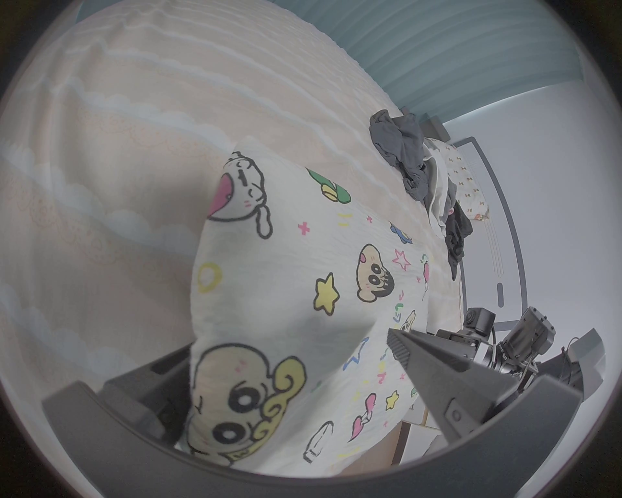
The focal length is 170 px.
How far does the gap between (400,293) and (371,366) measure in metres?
0.063

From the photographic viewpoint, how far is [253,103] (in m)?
0.124

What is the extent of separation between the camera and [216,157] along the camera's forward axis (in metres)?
0.095

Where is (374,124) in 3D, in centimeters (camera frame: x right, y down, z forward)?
(14.3, -28.0, 30.8)

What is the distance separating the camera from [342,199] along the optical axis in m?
0.146

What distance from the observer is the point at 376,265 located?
14.8 centimetres

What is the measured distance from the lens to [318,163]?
0.534ft

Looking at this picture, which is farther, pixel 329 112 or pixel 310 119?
pixel 329 112

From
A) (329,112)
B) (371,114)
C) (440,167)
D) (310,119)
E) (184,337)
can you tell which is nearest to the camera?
(184,337)

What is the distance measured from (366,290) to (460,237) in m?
0.743

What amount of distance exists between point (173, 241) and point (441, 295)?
1.946ft

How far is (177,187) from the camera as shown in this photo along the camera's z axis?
7.7cm

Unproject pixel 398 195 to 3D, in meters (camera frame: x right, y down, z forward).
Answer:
(0.176, -0.107, 0.302)

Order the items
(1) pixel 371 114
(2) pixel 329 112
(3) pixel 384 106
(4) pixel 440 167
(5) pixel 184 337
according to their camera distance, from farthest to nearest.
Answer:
(3) pixel 384 106 > (4) pixel 440 167 > (1) pixel 371 114 > (2) pixel 329 112 > (5) pixel 184 337

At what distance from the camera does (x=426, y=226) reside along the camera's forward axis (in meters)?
0.400

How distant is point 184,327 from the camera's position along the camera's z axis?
0.068 metres

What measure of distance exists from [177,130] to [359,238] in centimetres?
16.6

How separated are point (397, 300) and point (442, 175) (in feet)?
1.655

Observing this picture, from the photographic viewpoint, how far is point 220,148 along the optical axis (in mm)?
98

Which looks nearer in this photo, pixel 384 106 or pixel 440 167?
pixel 440 167

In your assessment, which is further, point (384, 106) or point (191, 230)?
point (384, 106)

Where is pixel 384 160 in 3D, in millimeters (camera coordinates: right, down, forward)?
(151, -182, 302)

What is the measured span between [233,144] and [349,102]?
31.5cm
